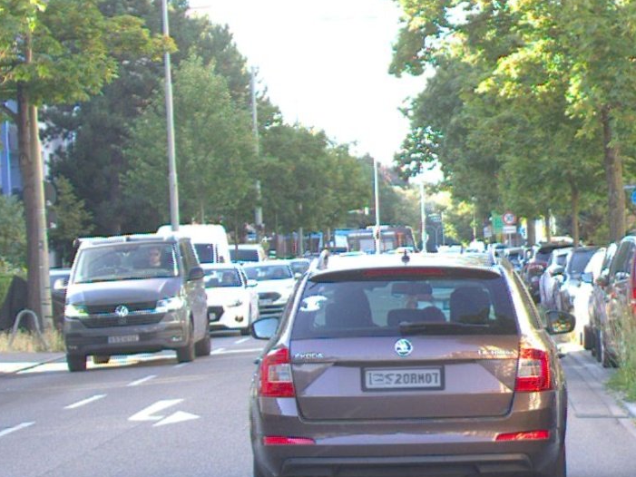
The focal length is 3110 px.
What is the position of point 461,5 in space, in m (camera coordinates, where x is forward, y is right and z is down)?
(50.08, 2.31, -3.72)

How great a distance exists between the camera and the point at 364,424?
52.2 ft

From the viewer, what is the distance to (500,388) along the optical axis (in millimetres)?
15883

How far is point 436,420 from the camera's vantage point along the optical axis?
1587 cm

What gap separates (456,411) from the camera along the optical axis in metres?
15.9

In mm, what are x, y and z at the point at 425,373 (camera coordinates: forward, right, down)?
(15860, 547, 685)

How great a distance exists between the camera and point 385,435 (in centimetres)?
1586

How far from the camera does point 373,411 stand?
1588 centimetres

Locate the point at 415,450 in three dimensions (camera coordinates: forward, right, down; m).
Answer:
(15.79, 0.50, 1.07)

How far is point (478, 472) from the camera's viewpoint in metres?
15.8

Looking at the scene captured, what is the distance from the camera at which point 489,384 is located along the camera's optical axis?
15891 millimetres

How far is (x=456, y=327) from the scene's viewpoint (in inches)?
628
